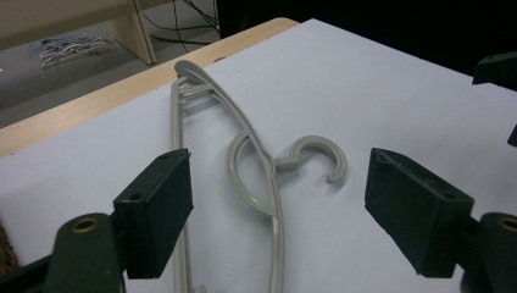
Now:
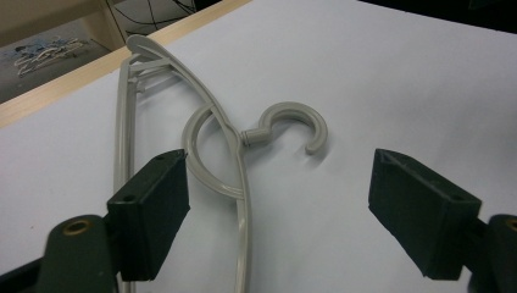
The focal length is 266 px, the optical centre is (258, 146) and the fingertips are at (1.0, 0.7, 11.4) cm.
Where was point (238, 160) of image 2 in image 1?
[273, 183]
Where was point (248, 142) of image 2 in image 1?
[280, 167]
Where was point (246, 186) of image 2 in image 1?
[280, 205]
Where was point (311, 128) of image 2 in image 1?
[332, 160]
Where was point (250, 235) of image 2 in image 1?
[284, 245]
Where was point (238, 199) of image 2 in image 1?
[273, 216]
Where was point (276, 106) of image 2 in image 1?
[304, 139]
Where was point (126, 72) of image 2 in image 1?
[176, 94]
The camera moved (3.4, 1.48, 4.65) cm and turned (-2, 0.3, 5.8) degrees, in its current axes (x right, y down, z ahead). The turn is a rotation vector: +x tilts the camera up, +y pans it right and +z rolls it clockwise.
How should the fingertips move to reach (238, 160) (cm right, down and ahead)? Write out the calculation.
Match in image 1: (273, 183)
Lens distortion: small
With the camera's turn undone = (273, 183) rotated by (2, -0.3, -5.8) degrees = (275, 172)
Parallax in x = 275 - 238 = 37 px
Pixels from centre = 275 - 258 = 17 px
Depth = (focal length * move right - pixels from centre * move ahead) / parallax = (266 * 3.4 - 17 * 4.65) / 37 = (904.4 - 79.05) / 37 = 825.35 / 37 = 22.3 cm
Right of the camera = (x - centre x) * depth / focal length = (238 - 258) * 22.3 / 266 = -1.7 cm
Down from the camera = (y - centre y) * depth / focal length = (160 - 146) * 22.3 / 266 = 1.2 cm
From the fingertips = (right, down, depth) - fingertips = (-1.7, 1.2, 22.3) - (1.0, 0.7, 11.4) = (-2.7, 0.5, 10.9) cm
Between the fingers? no
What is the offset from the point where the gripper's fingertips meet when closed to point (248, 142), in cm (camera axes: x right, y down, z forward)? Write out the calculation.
Match in image 1: (280, 167)
Lens distortion: small
With the camera's turn undone = (280, 167) rotated by (2, -0.3, -5.8) degrees = (280, 155)
Parallax in x = 280 - 248 = 32 px
Pixels from centre = 280 - 258 = 22 px
Depth = (focal length * move right - pixels from centre * move ahead) / parallax = (266 * 3.4 - 22 * 4.65) / 32 = (904.4 - 102.3) / 32 = 802.1 / 32 = 25.1 cm
Right of the camera = (x - centre x) * depth / focal length = (248 - 258) * 25.1 / 266 = -0.9 cm
Down from the camera = (y - centre y) * depth / focal length = (142 - 146) * 25.1 / 266 = -0.4 cm
From the fingertips = (right, down, depth) - fingertips = (-0.9, -0.4, 25.1) - (1.0, 0.7, 11.4) = (-1.9, -1.1, 13.7) cm
Between the fingers? no
